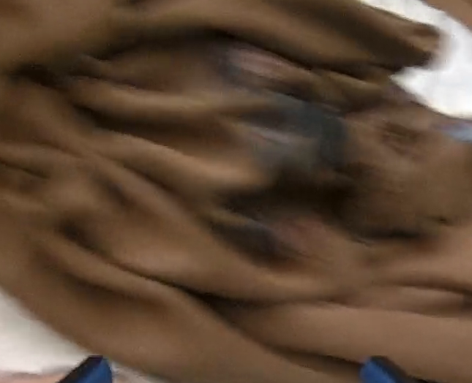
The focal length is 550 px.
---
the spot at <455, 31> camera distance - 45 cm.
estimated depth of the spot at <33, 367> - 19 cm.
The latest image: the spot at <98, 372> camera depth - 12 cm.
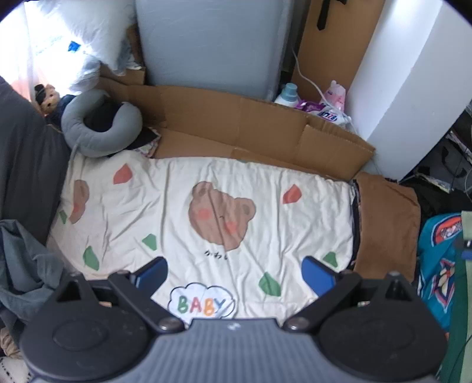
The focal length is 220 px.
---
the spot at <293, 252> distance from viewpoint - 62 cm.
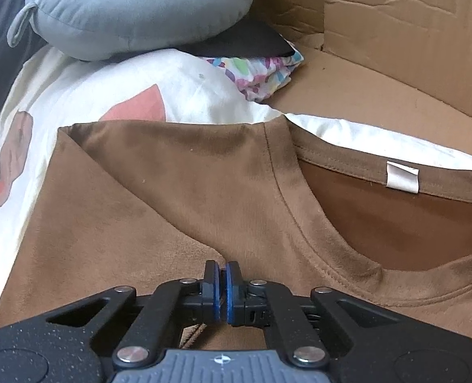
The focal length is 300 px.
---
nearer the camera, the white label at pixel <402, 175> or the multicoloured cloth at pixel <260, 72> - The white label.
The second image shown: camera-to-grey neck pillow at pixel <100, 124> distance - 63 cm.
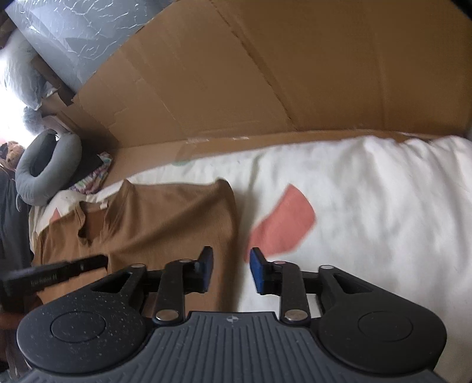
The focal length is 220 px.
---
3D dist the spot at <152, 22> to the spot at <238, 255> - 29 cm.
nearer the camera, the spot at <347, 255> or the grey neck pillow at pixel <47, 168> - The spot at <347, 255>.
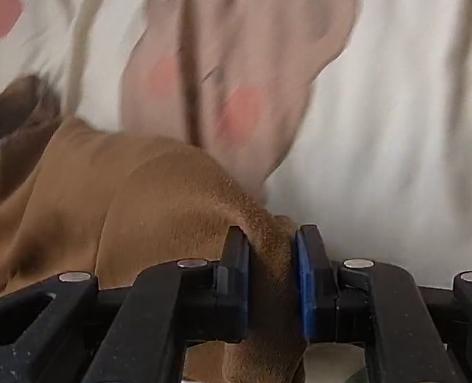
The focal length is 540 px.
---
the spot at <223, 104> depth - 34 cm.
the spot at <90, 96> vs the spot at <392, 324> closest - The spot at <392, 324>.
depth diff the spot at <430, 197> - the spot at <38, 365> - 17 cm.
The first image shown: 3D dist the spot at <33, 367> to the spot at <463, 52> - 42 cm.
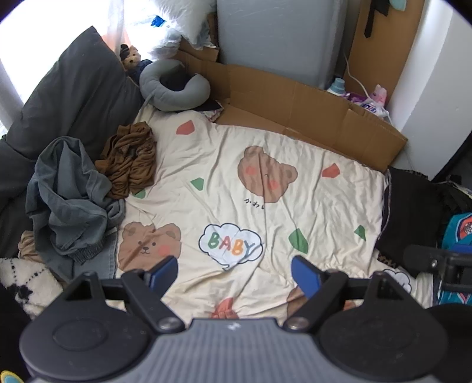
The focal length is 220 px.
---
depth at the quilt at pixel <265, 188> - 68 cm.
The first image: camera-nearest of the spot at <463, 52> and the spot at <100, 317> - The spot at <100, 317>.
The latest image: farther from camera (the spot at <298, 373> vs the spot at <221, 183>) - The spot at <221, 183>.
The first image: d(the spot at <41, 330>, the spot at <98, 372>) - 10 cm.
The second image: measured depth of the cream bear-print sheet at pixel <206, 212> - 66 cm.
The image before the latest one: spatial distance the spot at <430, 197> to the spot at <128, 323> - 19 cm.
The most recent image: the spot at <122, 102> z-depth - 70 cm.
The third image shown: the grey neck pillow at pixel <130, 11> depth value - 24 cm.
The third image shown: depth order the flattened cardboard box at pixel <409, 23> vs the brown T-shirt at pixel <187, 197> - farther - The flattened cardboard box.
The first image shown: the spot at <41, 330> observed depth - 21 cm.
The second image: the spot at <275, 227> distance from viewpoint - 65 cm.
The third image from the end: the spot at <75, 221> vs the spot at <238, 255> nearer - The spot at <238, 255>.
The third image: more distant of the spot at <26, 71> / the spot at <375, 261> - The spot at <26, 71>.
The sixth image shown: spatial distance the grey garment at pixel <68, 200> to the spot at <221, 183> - 50 cm.
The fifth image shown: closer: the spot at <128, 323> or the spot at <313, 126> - The spot at <128, 323>.
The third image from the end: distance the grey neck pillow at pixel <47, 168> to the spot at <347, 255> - 69 cm.
